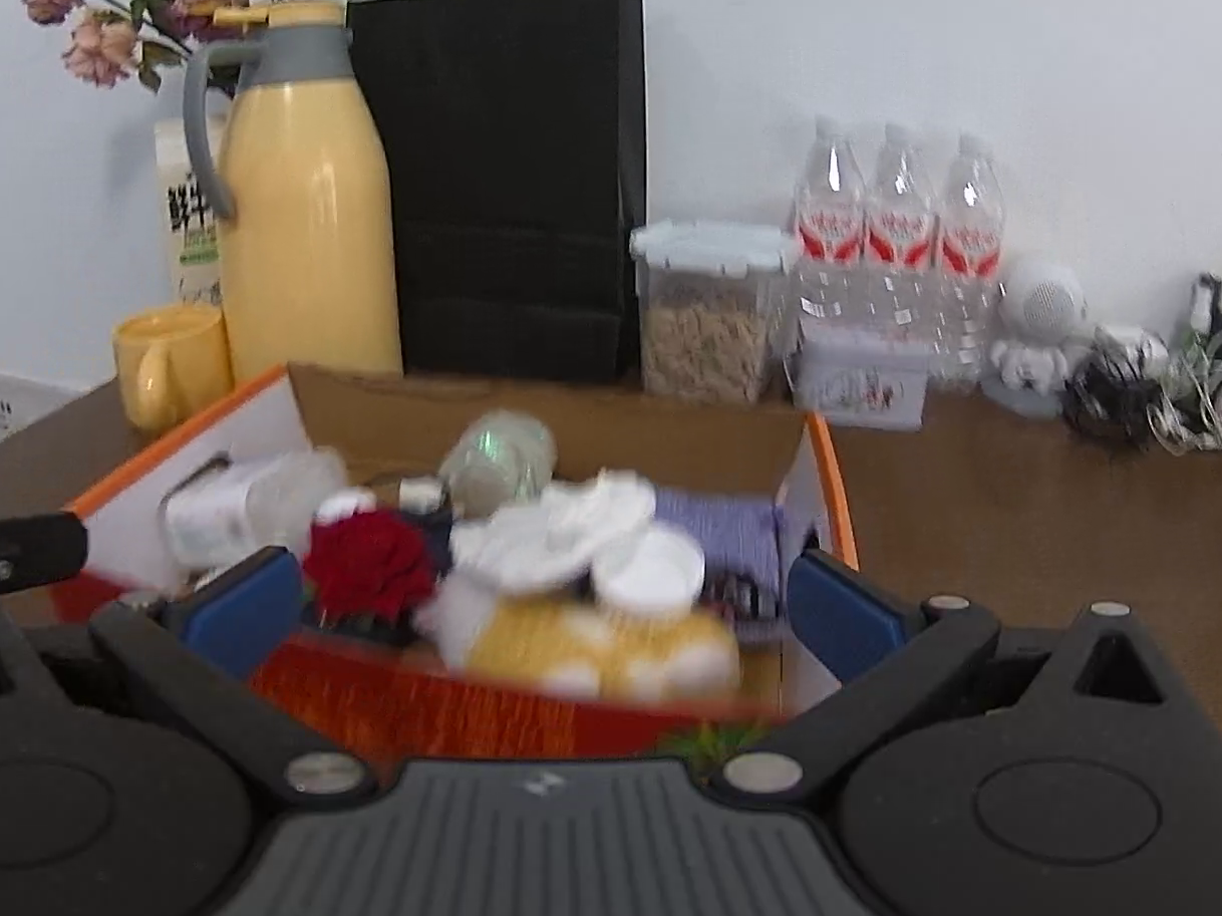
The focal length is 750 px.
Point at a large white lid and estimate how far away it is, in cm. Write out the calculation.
Pixel: (726, 249)
Opposite edges: (631, 241), (796, 255)
Size in the image = √((796 - 631)² + (255 - 241)²) = 166 px
Physical size ≈ 12.3 cm
Distance from the camera = focal length × physical size / size in the image = 750 × 12.3 / 166 = 55.6 cm
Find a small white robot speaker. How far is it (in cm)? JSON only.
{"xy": [1044, 303], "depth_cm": 51.9}
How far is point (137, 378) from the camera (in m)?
0.499
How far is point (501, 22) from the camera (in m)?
0.537
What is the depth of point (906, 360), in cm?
51.1
